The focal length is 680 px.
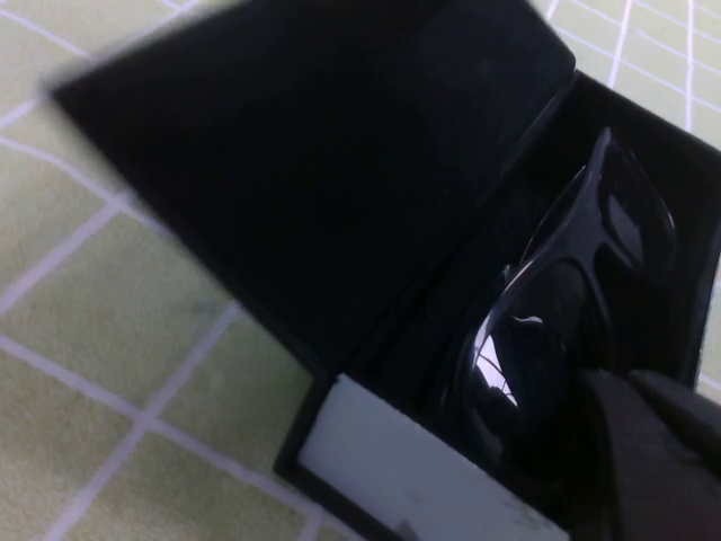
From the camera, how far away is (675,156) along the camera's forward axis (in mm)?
212

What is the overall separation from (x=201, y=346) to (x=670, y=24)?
14.13 inches

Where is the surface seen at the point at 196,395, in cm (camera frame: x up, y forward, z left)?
(-2.5, 14.6, 3.4)

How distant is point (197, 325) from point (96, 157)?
0.059 m

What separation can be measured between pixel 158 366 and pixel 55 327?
23 mm

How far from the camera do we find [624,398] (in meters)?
0.100

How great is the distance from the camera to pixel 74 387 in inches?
5.47

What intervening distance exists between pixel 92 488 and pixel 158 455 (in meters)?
0.013

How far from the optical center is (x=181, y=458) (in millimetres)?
136

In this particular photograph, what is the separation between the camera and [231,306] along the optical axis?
16.4 cm

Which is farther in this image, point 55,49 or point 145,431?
point 55,49

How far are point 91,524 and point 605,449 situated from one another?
0.295 ft

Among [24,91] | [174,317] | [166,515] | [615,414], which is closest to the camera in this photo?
[615,414]

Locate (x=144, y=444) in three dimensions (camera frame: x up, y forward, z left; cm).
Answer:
(-3.3, 13.6, 4.2)

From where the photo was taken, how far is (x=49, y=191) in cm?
16.9

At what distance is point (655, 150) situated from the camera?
21.2 centimetres

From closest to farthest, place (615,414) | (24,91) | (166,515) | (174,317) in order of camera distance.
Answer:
(615,414) → (166,515) → (174,317) → (24,91)

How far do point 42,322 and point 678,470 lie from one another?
0.406ft

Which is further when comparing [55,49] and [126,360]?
[55,49]

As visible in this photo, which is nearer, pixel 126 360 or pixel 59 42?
pixel 126 360

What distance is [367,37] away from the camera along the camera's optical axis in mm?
150

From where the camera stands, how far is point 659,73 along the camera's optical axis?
1.114ft

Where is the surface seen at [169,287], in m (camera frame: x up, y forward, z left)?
(-0.002, 0.162, 0.044)
